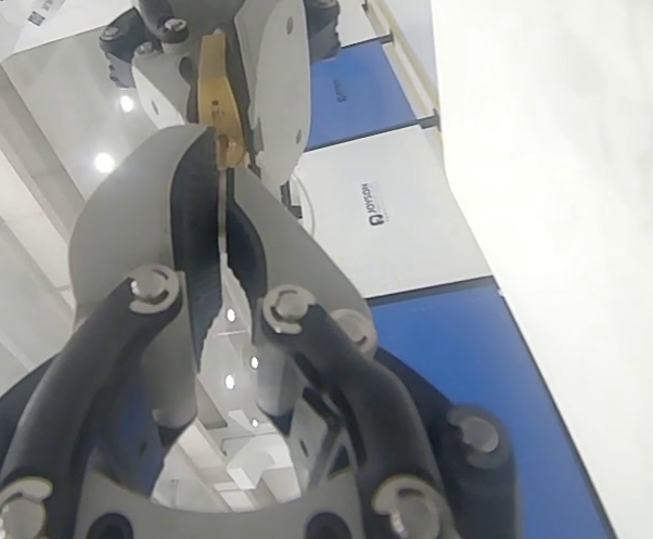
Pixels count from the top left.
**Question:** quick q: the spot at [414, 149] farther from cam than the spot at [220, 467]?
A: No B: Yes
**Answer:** A

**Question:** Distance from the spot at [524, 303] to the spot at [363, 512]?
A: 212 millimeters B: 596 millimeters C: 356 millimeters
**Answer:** B

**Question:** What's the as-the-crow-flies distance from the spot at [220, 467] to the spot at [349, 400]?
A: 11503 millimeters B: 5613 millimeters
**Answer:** B

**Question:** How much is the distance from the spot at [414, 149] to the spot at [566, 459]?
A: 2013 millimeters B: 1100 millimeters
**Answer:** A

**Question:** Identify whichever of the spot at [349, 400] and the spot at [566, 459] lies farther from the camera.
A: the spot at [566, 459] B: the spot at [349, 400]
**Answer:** A

